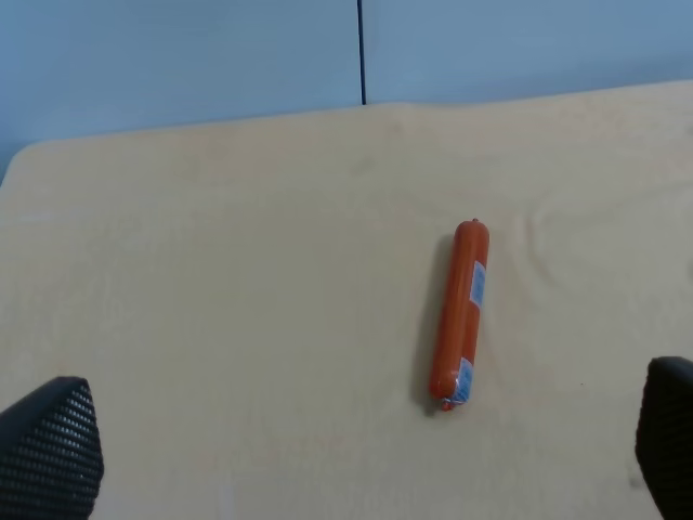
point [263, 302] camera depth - 19.9 in
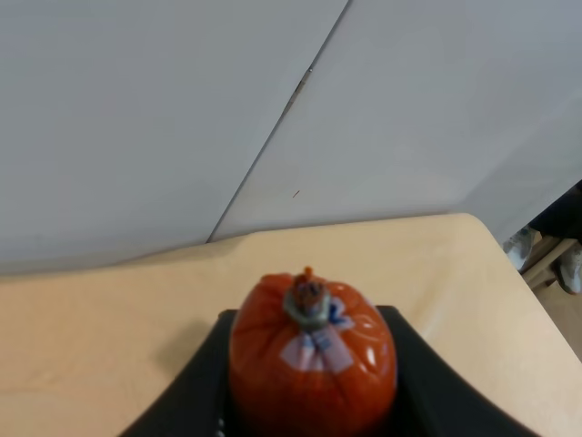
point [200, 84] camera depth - 15.5 in
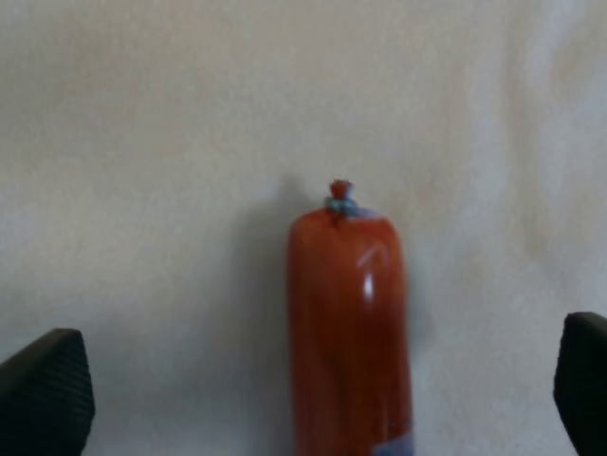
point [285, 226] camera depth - 6.0 in
